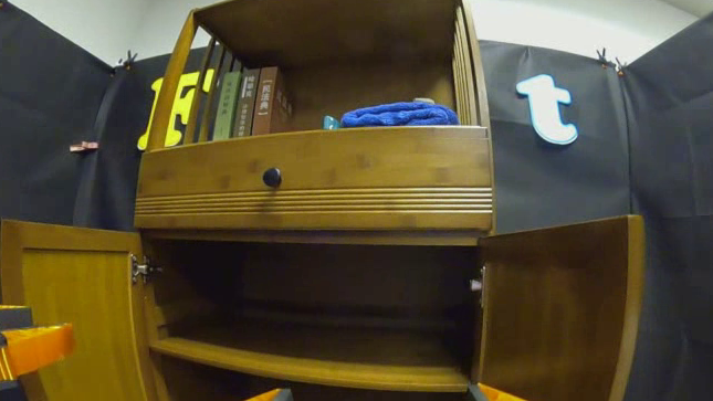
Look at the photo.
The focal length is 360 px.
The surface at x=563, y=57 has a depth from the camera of 1039mm.
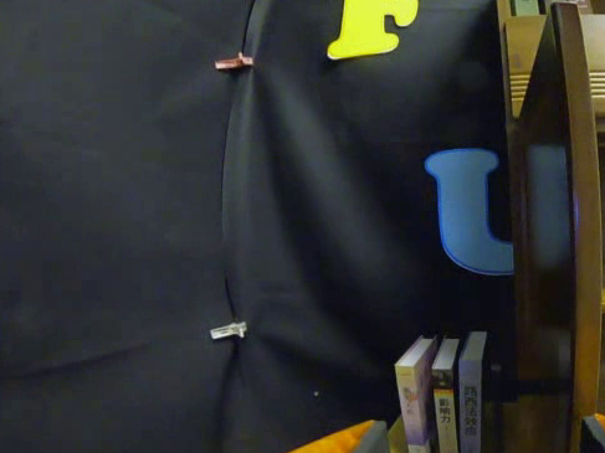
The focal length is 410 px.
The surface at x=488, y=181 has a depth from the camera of 255mm.
